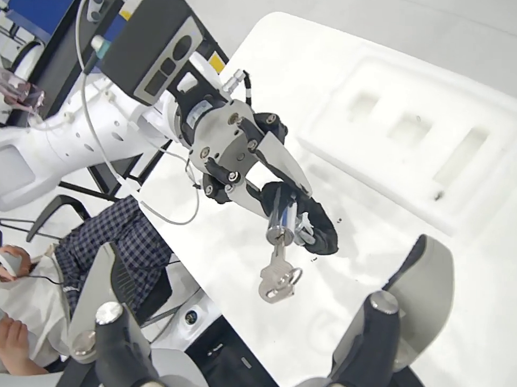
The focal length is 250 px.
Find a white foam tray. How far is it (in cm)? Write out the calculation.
Position in the image: (432, 138)
Endpoints: (337, 78), (501, 177)
Apparent size = √((501 − 337)² + (177 − 78)²) = 192 px
Physical size ≈ 30.5 cm
Depth = focal length × physical size ÷ apparent size = 250 × 30.5 ÷ 192 = 39.7 cm
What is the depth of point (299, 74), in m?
0.508
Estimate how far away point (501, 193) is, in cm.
34.6
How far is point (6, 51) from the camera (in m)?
2.528
